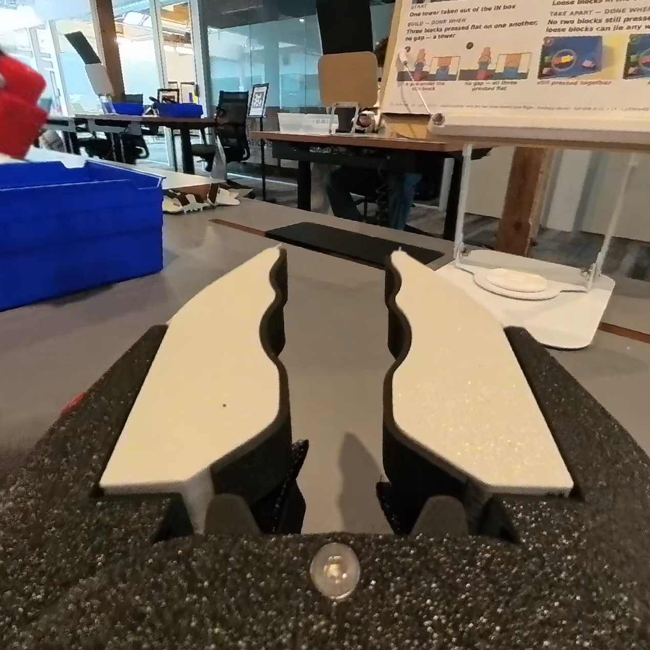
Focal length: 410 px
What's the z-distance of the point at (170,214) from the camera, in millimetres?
Around 698 millimetres.
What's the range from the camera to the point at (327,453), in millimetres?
Around 226 millimetres.
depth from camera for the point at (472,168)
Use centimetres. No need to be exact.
Around 363 centimetres.
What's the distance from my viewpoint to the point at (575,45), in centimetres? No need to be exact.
Around 32 centimetres.
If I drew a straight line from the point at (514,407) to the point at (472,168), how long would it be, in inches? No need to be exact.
Around 160 inches.
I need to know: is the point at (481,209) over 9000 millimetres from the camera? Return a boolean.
False
